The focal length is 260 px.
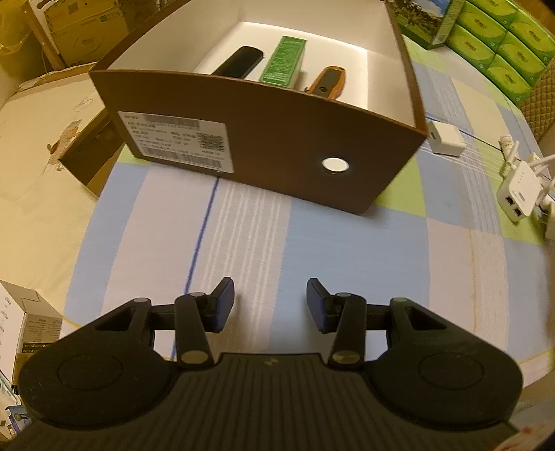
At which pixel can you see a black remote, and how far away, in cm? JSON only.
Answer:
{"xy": [240, 62], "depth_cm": 30.2}

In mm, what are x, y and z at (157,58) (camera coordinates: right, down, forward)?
(-120, -171, 215)

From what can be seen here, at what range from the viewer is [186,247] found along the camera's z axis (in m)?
0.213

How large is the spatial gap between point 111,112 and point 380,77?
29.3cm

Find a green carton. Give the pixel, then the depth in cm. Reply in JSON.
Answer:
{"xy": [284, 60], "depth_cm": 24.0}

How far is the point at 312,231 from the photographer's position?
22.8 centimetres

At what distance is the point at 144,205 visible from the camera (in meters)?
0.226

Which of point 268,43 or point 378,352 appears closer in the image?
point 378,352

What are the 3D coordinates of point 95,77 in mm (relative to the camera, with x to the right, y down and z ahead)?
(-136, -111, 142)

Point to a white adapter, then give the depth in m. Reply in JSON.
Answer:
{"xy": [445, 139], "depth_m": 0.267}

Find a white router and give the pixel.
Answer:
(518, 188)

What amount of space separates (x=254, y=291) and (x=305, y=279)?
4.3cm

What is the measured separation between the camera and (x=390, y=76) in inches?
8.47

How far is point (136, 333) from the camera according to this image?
67mm

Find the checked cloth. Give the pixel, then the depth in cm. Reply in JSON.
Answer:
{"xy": [347, 249], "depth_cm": 22.4}

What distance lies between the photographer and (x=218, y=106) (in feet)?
0.511

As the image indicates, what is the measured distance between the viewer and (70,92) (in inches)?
26.81

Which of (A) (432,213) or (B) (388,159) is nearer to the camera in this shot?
(B) (388,159)

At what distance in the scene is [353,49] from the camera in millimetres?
360

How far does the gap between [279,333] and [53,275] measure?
58.4 cm

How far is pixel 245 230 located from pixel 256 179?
0.046 metres

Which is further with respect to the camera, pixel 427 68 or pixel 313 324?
pixel 427 68
